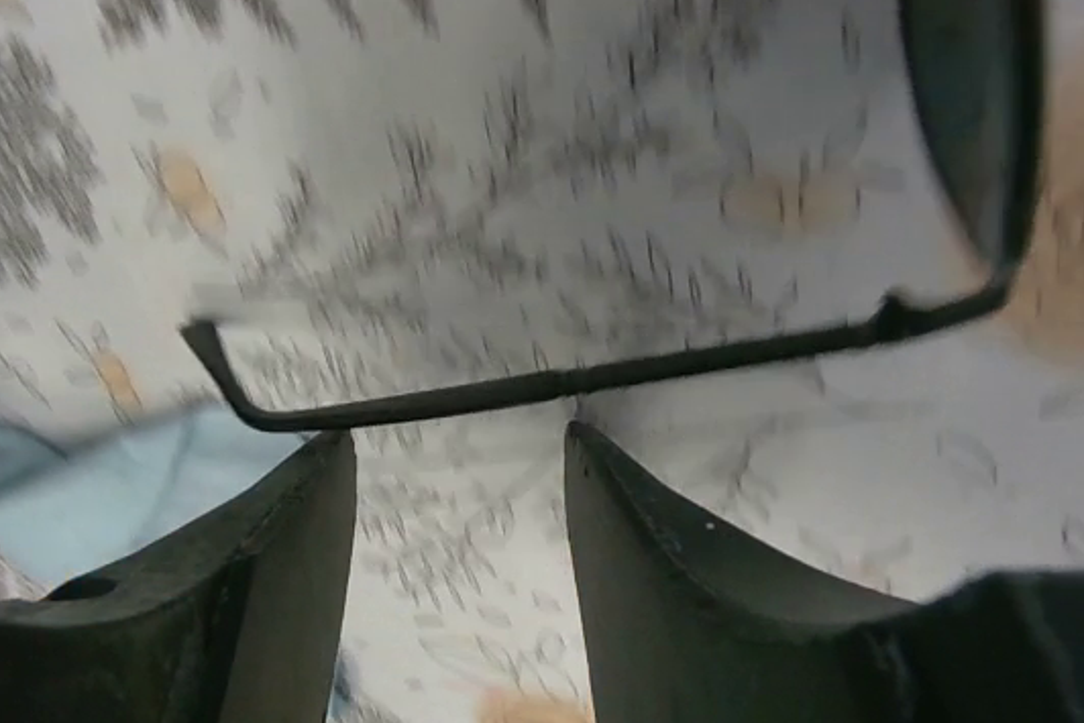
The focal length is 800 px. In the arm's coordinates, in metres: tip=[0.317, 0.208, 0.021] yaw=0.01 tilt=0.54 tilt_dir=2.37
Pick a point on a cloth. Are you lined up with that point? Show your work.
Cloth: at (445, 110)
Going straight down, the gripper lands at: (477, 416)
Gap right in the picture ~ -0.004 m
Gap up in the picture ~ 0.059 m
Picture right, in the arm's axes = (cos(yaw), sin(yaw)) = (cos(0.01), sin(0.01)) = (1.000, 0.010)
Picture up, in the arm's axes = (-sin(yaw), cos(yaw)) = (-0.010, 1.000)
Move = gap right * picture right + gap up * picture up = -0.004 * (1.000, 0.010) + 0.059 * (-0.010, 1.000) = (-0.005, 0.059) m
Goal = tip + move = (0.317, 0.208) + (-0.005, 0.059) = (0.312, 0.267) m
Length of the move = sqrt((-0.005)**2 + 0.059**2) = 0.059 m
Lined up (within 0.02 m)? 0.059 >= 0.02, so no
